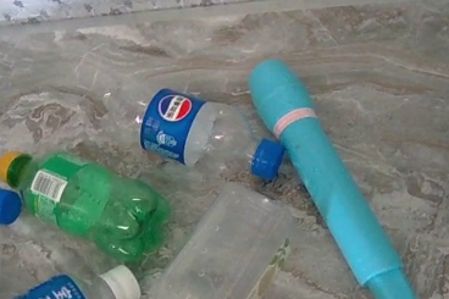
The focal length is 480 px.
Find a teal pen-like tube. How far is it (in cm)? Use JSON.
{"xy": [330, 187], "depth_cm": 34.5}
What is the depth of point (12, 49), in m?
0.57
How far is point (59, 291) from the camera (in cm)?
31.5
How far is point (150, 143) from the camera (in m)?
0.39
